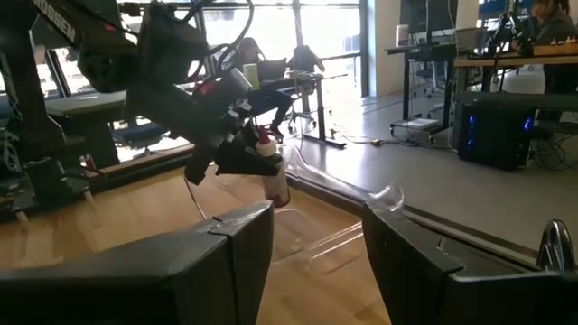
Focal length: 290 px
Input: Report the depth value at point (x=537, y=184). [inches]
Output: 81.8 inches
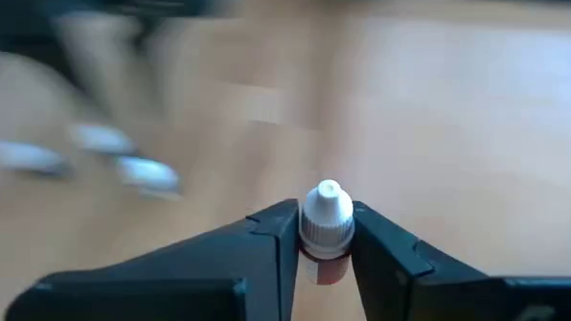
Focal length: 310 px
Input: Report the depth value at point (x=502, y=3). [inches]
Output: 13.1 inches
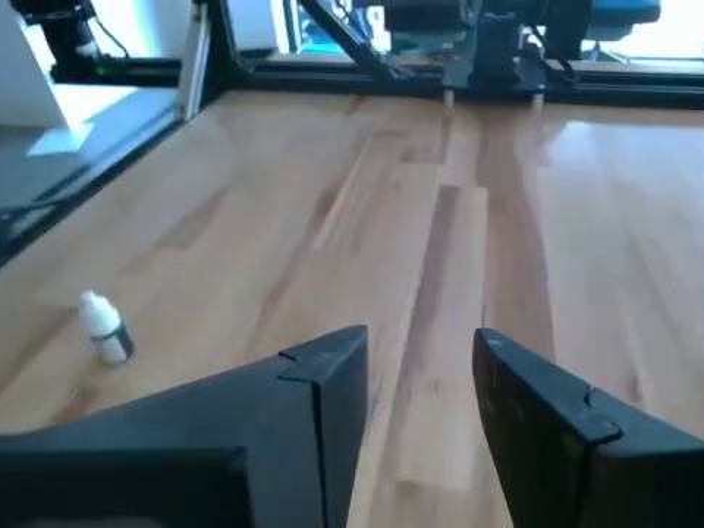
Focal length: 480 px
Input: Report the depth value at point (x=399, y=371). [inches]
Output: 10.7 inches
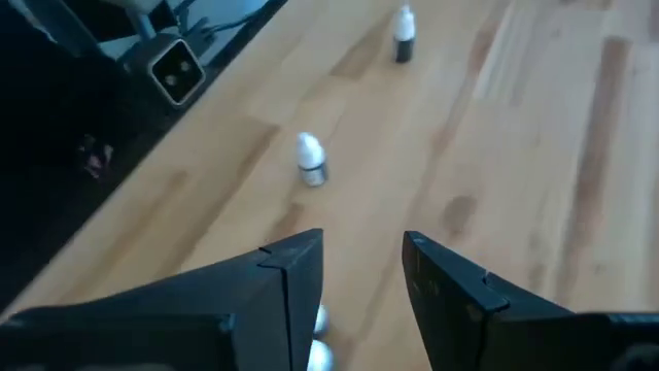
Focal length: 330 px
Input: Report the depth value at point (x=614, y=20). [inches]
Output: 12.0 inches
